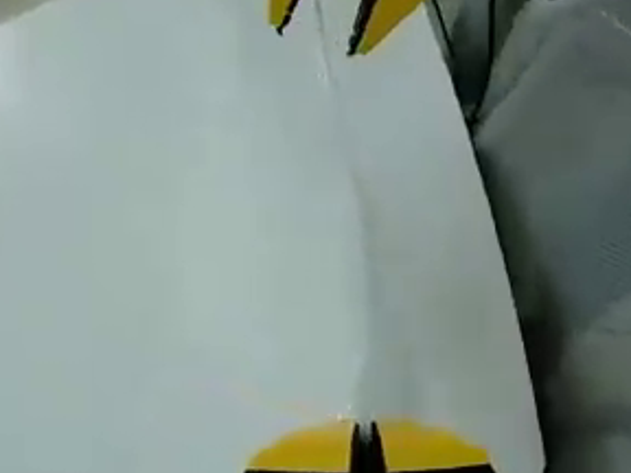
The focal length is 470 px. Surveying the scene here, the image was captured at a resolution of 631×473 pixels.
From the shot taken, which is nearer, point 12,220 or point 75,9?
point 12,220

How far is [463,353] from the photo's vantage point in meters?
0.313

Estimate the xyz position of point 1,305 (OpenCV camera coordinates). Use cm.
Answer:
(-34.2, 8.0, 41.6)

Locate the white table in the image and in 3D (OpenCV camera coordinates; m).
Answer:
[130, 248], at (-0.174, 0.013, 0.411)

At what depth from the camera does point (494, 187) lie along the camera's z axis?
1.227 ft

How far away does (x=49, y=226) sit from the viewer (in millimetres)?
447

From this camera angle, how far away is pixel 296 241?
380 millimetres

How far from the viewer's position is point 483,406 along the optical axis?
294 mm

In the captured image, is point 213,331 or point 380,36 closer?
point 380,36

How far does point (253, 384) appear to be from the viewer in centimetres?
33.5

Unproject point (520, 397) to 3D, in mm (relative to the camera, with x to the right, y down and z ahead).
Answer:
(141, 116, 290)

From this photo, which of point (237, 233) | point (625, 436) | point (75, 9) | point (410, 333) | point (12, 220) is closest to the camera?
point (625, 436)

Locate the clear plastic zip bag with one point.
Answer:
(362,204)

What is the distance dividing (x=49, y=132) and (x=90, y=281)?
0.803ft

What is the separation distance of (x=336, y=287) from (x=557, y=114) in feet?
0.698

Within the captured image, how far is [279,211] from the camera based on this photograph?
0.396m

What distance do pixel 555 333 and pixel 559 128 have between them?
15.4 centimetres

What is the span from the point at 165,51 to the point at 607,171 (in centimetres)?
51.1

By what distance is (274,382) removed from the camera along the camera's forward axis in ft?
1.091
